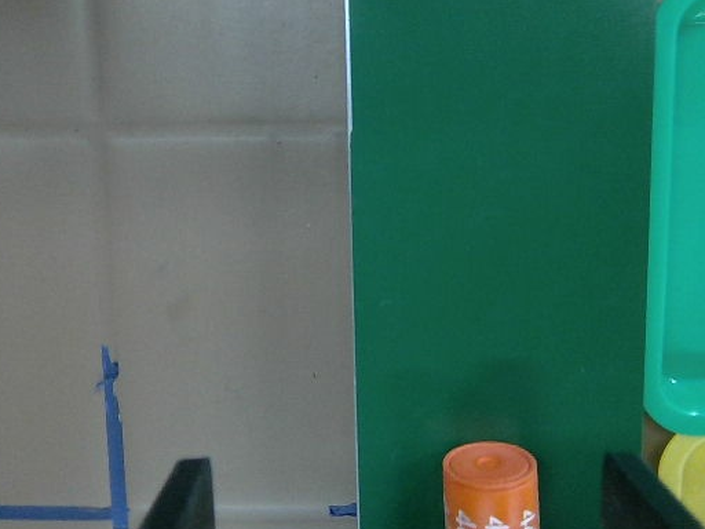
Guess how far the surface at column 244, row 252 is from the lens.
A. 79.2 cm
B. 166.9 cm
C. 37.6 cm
C
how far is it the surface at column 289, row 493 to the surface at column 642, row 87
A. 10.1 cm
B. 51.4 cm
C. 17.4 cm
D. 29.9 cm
D
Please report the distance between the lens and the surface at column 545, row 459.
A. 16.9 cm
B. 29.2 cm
B
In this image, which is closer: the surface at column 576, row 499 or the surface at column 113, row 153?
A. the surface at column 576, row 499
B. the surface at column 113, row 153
A
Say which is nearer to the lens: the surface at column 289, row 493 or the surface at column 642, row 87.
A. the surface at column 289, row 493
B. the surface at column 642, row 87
B
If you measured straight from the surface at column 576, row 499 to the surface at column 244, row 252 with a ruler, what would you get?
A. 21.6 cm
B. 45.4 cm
A
